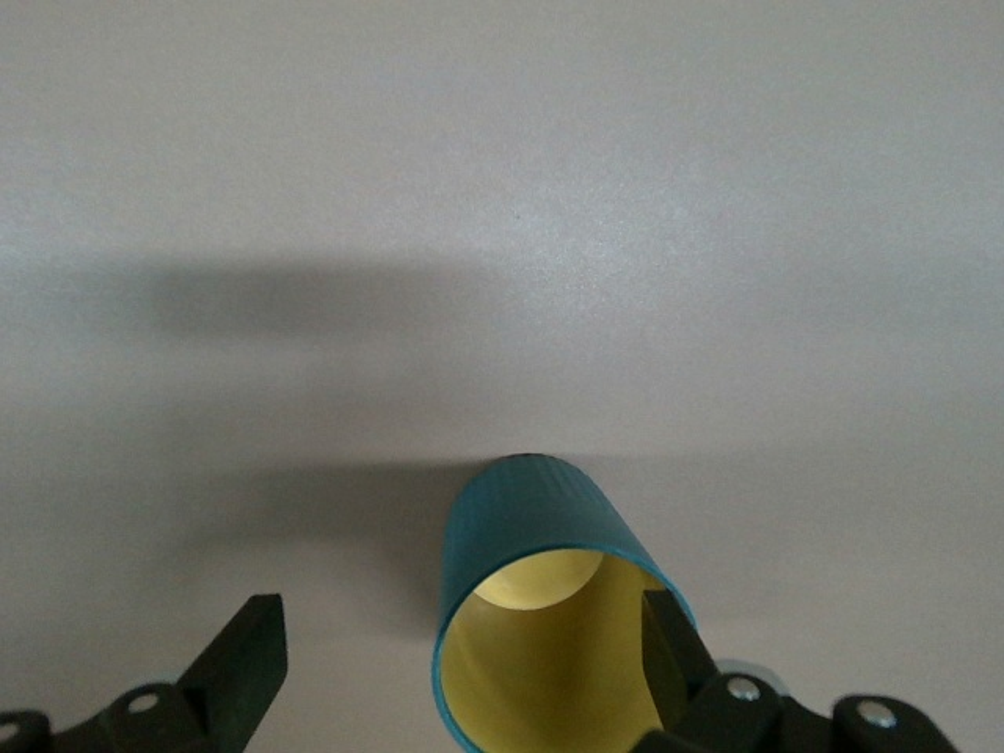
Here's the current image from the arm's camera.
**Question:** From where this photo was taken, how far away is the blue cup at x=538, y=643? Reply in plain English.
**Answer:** The range from the camera to the blue cup at x=538, y=643 is 26cm.

